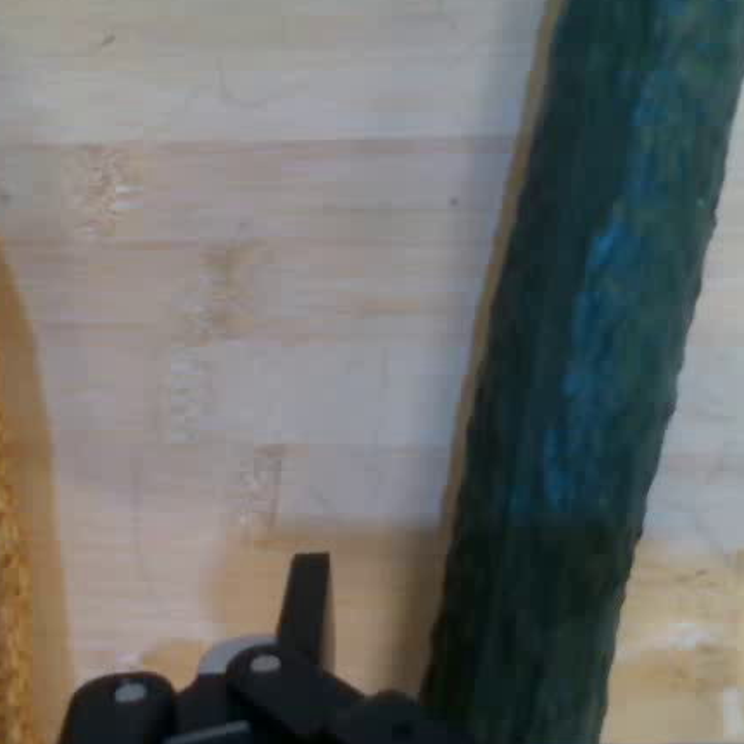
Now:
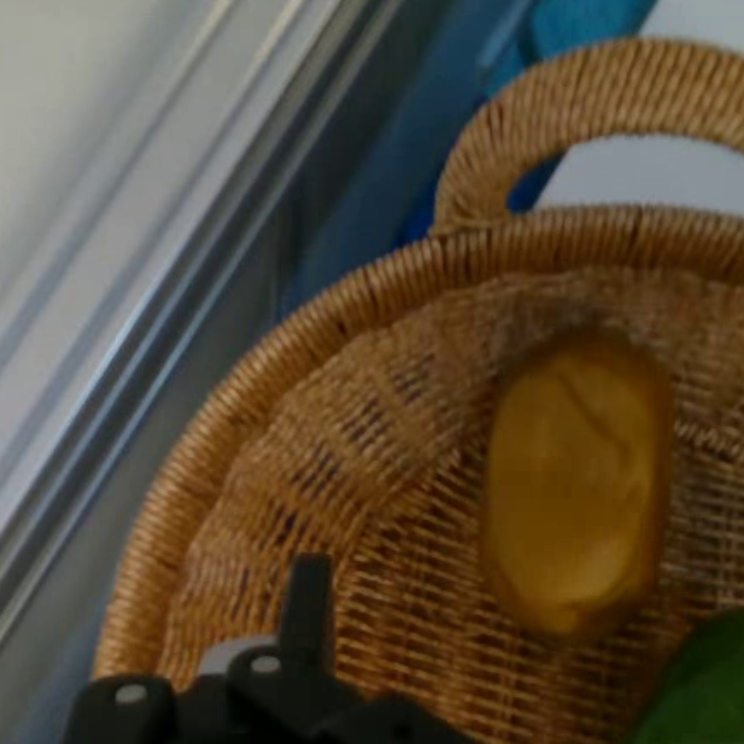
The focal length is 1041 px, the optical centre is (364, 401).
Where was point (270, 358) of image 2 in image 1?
out of view
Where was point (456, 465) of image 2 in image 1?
out of view
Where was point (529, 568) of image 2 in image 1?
out of view
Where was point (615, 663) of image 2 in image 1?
out of view
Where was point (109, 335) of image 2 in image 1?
out of view
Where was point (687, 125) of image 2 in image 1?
out of view
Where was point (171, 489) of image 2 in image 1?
out of view
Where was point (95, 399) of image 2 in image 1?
out of view
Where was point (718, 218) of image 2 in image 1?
out of view
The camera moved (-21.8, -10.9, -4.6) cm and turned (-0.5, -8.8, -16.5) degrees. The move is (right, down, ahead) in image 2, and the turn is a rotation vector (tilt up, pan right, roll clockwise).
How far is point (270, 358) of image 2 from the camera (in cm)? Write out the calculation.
Match in image 1: out of view, so can't triangulate
Estimated depth ~ 29.8 cm
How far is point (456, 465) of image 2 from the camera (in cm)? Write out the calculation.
Match in image 1: out of view, so can't triangulate
Estimated depth ~ 34.5 cm
